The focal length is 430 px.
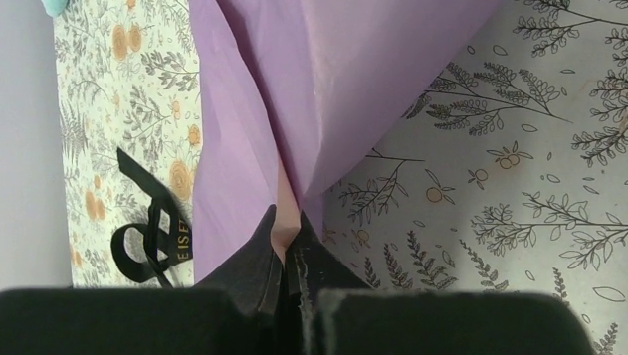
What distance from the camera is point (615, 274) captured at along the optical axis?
0.179m

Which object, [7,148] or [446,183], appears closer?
[446,183]

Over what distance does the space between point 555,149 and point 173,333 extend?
0.630 feet

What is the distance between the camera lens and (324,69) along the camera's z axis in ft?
0.411

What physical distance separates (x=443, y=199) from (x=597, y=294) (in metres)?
0.075

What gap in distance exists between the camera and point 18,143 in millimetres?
656

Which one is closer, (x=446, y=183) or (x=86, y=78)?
(x=446, y=183)

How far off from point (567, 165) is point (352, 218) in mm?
122

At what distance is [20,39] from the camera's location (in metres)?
0.619

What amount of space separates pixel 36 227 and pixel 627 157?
2.660 ft

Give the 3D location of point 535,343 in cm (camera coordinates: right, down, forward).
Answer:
(1.6, 1.2, 3.2)

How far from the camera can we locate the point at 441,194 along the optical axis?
0.225 metres

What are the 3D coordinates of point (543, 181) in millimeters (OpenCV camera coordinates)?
(99, 2, 191)

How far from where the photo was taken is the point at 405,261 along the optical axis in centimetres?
24.7

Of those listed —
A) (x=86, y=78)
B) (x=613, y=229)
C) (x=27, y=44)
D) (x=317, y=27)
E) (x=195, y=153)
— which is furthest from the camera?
(x=27, y=44)

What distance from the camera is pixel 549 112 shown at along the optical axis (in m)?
0.185

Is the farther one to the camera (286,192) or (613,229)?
(613,229)

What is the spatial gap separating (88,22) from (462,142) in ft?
1.631

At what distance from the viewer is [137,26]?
423mm

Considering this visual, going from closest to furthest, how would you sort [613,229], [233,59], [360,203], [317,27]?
[317,27] < [233,59] < [613,229] < [360,203]

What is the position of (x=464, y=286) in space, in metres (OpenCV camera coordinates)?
(0.076, 0.055, 0.225)

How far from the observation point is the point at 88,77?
540mm
